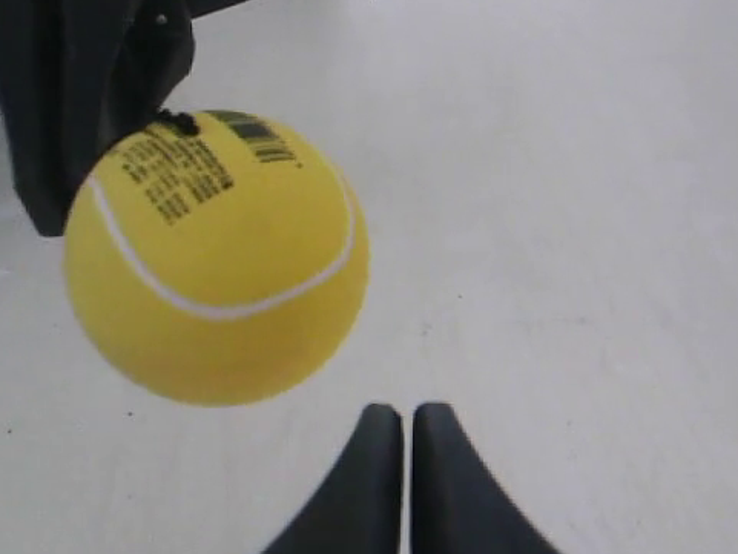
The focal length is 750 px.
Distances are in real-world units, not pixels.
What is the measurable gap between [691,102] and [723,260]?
14.8cm

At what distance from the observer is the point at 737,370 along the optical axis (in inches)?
10.72

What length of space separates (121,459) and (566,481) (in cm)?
17.0

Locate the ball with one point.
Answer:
[217, 260]

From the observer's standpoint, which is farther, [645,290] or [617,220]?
[617,220]

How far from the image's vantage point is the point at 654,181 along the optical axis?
1.230 feet

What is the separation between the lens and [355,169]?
1.469 feet

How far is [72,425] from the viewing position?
32.5 cm

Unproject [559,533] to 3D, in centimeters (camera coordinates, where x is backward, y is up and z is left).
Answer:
(-23.9, -8.0, -6.0)

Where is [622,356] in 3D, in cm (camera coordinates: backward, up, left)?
(-28.9, -3.1, -9.8)

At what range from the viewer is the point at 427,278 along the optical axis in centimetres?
35.2

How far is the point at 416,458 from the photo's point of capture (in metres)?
0.10

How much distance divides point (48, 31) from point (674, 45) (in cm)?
45.1

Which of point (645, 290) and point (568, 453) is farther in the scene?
point (645, 290)

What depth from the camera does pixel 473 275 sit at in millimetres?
347

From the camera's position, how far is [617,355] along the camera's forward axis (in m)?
0.29

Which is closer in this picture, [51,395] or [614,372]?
[614,372]

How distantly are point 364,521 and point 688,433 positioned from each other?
0.679ft
